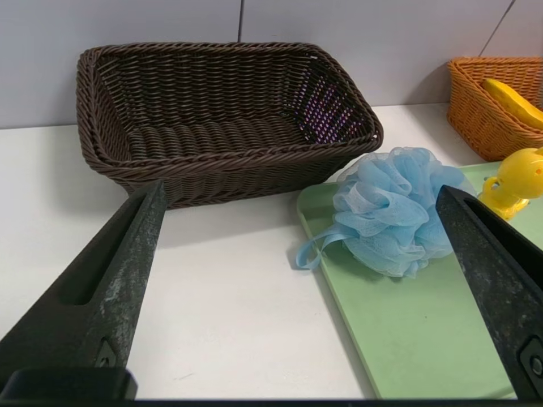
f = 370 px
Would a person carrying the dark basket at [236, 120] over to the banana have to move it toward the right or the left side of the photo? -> right
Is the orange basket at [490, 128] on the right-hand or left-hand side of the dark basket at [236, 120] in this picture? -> right
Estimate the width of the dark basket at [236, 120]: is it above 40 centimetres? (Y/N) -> N.
